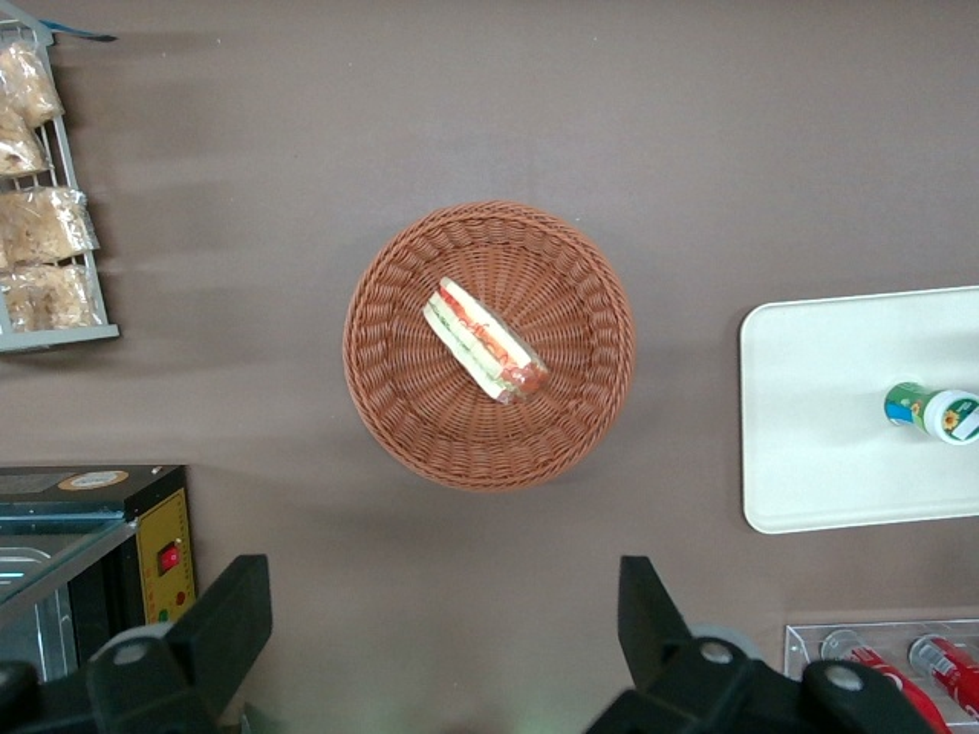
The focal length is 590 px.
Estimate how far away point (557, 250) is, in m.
0.568
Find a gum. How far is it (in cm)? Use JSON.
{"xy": [932, 412], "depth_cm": 55.6}
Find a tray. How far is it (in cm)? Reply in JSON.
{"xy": [813, 412], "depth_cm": 63.4}
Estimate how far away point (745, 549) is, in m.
0.662
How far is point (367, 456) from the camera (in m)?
0.638
